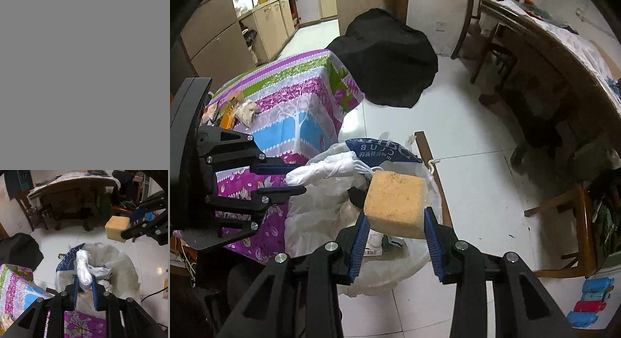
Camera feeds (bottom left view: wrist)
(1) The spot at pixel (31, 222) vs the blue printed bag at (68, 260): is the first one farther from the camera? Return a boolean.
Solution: True
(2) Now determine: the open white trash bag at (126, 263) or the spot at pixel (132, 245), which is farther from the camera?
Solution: Measured from the camera, the farther of the open white trash bag at (126, 263) and the spot at pixel (132, 245) is the spot at pixel (132, 245).
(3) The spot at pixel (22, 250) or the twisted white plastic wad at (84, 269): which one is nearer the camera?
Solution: Out of the spot at pixel (22, 250) and the twisted white plastic wad at (84, 269), closest to the camera is the twisted white plastic wad at (84, 269).
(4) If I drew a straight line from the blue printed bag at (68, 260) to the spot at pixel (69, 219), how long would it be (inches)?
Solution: The spot at pixel (69, 219) lies at a distance from the blue printed bag at (68, 260) of about 36.5 in.
